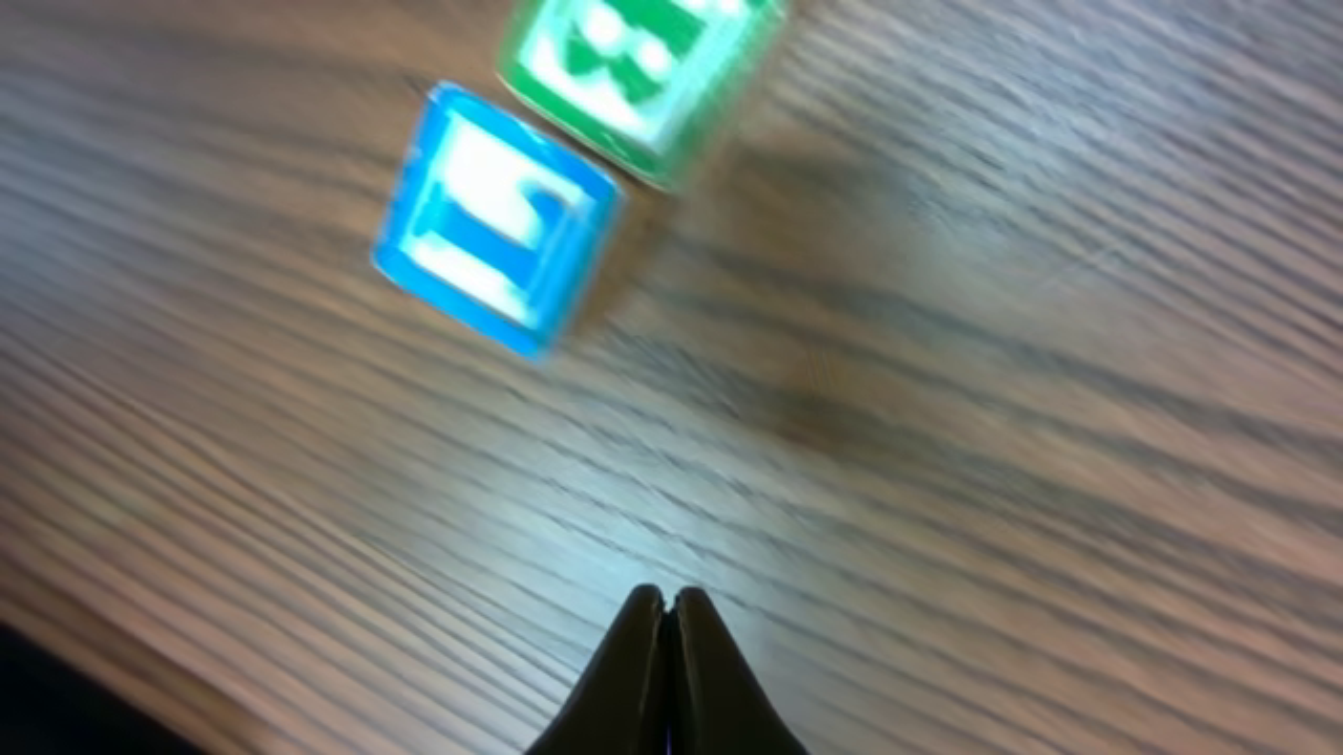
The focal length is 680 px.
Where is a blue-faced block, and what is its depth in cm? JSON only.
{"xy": [506, 206], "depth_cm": 9.7}
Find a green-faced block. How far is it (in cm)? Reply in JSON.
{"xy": [632, 70], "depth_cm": 8.9}
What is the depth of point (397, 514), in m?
0.15
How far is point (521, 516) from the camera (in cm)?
14.2
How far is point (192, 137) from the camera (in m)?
0.14
